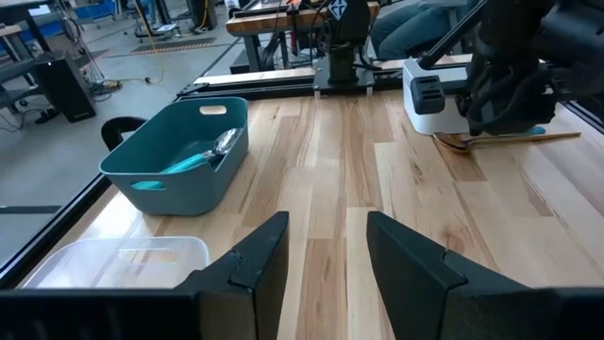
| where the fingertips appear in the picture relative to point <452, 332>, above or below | above |
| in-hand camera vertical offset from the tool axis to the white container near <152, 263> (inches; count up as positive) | -6.1 |
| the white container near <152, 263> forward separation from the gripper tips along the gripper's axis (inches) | 7.4 |
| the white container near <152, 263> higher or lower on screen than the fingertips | lower |
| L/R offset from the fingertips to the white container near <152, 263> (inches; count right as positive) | -7.1 |
